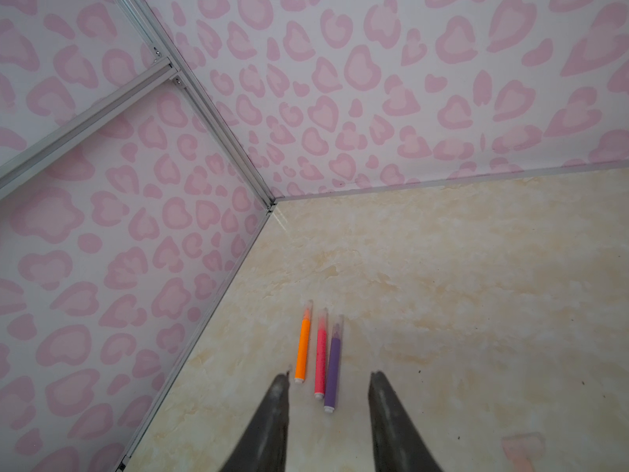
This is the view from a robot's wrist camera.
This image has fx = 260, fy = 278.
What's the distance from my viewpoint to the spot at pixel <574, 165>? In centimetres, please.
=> 45.7 centimeters
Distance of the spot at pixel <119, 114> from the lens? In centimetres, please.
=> 55.1 centimeters
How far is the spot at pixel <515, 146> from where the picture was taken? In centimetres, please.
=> 48.0 centimeters
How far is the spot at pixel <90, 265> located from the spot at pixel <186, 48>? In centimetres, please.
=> 46.8 centimeters
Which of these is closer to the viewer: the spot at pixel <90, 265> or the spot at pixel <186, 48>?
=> the spot at pixel <90, 265>
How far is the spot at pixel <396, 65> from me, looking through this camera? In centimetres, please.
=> 46.4 centimeters
